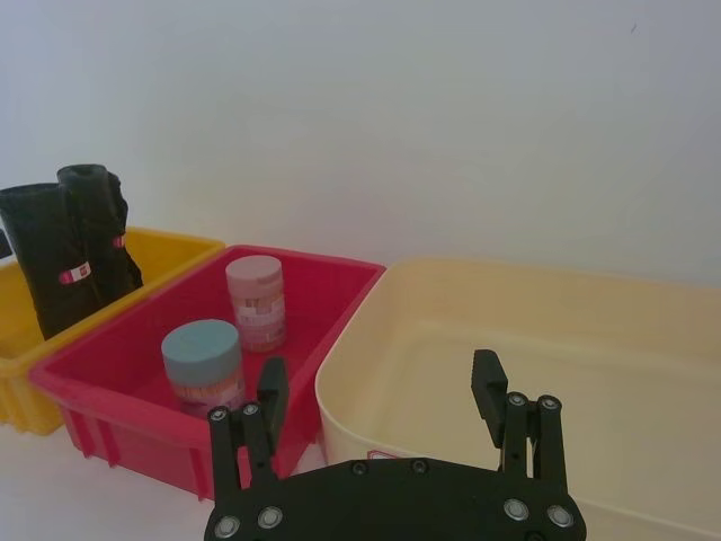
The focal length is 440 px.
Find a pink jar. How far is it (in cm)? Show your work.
Position in the image: (254, 276)
Opposite edges: (251, 256), (265, 350)
Size in the image = √((265 - 251)² + (350 - 256)²) = 95 px
Real size ≈ 8.9 cm
Distance = focal length · real size / size in the image = 440 · 8.9 / 95 = 41.2 cm
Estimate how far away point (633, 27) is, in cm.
34.3
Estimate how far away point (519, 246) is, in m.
0.462
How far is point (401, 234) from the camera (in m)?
0.507
